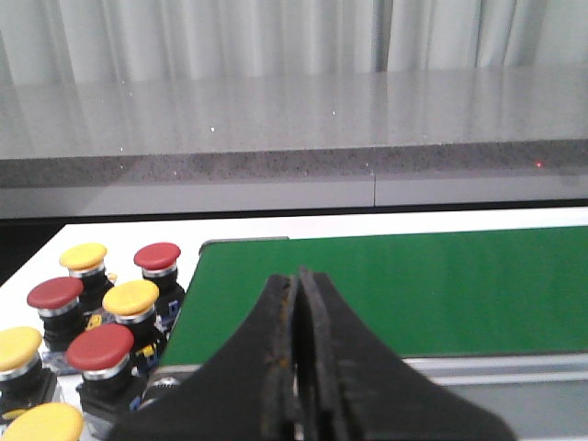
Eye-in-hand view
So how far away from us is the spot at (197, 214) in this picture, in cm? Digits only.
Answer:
61.0
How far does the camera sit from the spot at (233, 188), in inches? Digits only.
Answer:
23.2
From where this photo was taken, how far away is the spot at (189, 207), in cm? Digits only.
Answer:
60.4
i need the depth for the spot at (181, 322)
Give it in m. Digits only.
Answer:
0.308
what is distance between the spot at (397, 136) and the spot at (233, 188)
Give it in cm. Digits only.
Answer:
22.4
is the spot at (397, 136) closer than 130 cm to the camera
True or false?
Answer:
True
